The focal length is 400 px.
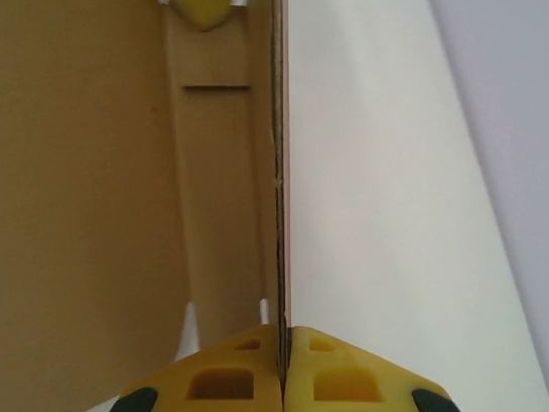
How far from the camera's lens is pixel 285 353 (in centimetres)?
7.6

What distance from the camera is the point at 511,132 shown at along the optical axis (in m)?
0.458

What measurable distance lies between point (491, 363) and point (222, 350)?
1.415 ft

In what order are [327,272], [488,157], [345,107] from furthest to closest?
[488,157]
[345,107]
[327,272]

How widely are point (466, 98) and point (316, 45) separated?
0.254 metres

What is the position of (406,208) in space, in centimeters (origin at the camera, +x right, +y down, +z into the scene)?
(12.7, 0.2, 37.9)

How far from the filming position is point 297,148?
1.017 ft

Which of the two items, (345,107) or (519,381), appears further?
(519,381)

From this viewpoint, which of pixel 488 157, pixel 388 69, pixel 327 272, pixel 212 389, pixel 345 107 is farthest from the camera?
pixel 488 157

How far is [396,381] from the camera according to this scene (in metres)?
0.067

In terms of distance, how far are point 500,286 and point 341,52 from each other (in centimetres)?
32.7

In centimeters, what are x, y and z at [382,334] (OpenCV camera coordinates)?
(8.8, 10.5, 32.3)

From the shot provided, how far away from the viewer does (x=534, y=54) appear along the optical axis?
1.397 feet

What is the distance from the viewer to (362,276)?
12.73 inches

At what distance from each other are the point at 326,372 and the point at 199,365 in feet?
0.076

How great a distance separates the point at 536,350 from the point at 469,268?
0.161 metres

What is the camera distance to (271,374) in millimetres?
70

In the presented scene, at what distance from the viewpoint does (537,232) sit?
1.484 ft

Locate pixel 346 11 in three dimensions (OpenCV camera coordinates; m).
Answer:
(0.072, -0.195, 0.390)

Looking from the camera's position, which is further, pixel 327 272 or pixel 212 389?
pixel 327 272

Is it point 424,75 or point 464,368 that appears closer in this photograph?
point 464,368

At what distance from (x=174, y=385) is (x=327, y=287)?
24.0 centimetres

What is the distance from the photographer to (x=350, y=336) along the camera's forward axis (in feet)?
0.990
